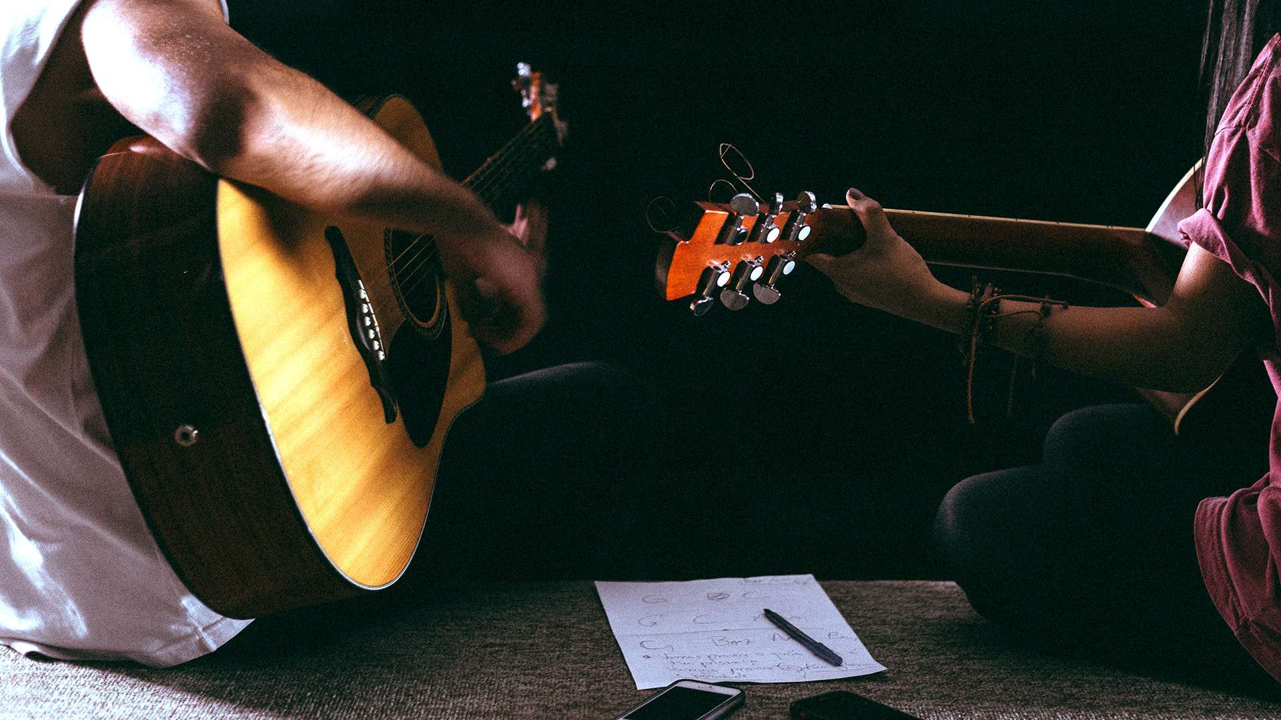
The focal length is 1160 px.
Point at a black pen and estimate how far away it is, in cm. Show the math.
Pixel: (803, 638)
Opposite edges: (765, 611), (839, 664)
Apparent size = sqrt((839 - 765)^2 + (664 - 611)^2) = 91 px
Physical size: about 9.0 cm
Distance = focal length * physical size / apparent size = 1160 * 9.0 / 91 = 114.7 cm
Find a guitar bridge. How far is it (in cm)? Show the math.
Pixel: (363, 323)
Opposite edges: (332, 226), (393, 421)
Apparent size = sqrt((393 - 332)^2 + (421 - 226)^2) = 204 px
Physical size: about 17.0 cm
Distance = focal length * physical size / apparent size = 1160 * 17.0 / 204 = 96.7 cm
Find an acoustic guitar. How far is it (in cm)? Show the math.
Pixel: (279, 364)
Opposite edges: (256, 614), (368, 103)
Apparent size = sqrt((368 - 256)^2 + (614 - 103)^2) = 523 px
Physical size: about 39.1 cm
Distance = focal length * physical size / apparent size = 1160 * 39.1 / 523 = 86.7 cm
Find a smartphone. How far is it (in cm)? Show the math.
Pixel: (687, 703)
Opposite edges: (619, 715), (744, 696)
Apparent size = sqrt((744 - 619)^2 + (715 - 696)^2) = 126 px
Physical size: about 11.0 cm
Distance = focal length * physical size / apparent size = 1160 * 11.0 / 126 = 101.3 cm
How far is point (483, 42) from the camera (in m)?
1.52
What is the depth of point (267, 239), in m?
0.88
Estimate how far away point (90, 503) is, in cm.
94.6
